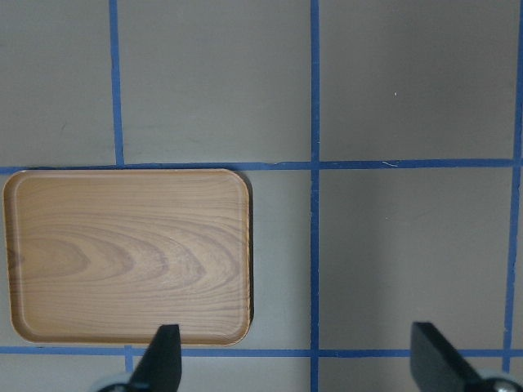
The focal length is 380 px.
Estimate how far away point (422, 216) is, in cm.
46.8
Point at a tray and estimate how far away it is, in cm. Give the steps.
Position in the image: (118, 253)
Endpoints: (7, 257), (249, 257)
Size in the image = 249 - 7 = 242 px
Real size ≈ 31.3 cm
Distance from the camera = focal length * real size / size in the image = 380 * 31.3 / 242 = 49.1 cm
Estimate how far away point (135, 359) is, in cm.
49.8
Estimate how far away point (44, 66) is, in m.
0.470
